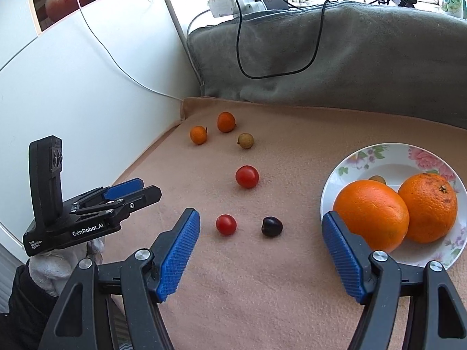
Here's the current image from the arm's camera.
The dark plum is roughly 0.9 in across.
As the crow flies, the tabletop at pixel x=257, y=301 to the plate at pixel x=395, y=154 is 9.4 in.
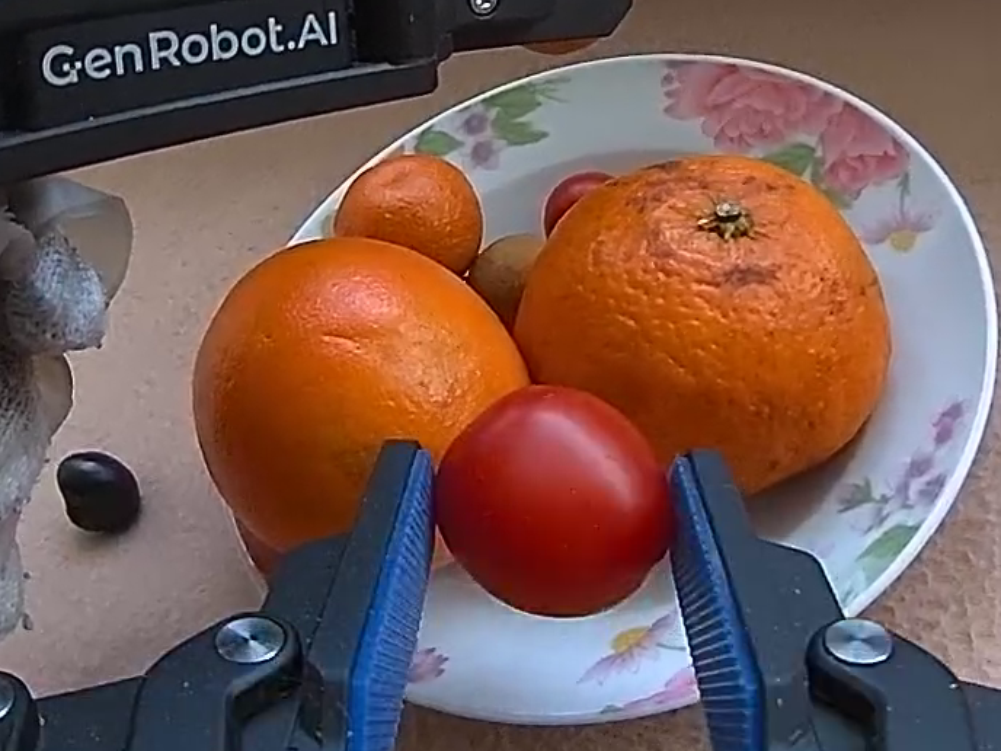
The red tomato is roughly 1.3 in across.
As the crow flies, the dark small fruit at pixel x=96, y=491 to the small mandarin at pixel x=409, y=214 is 4.7 in.
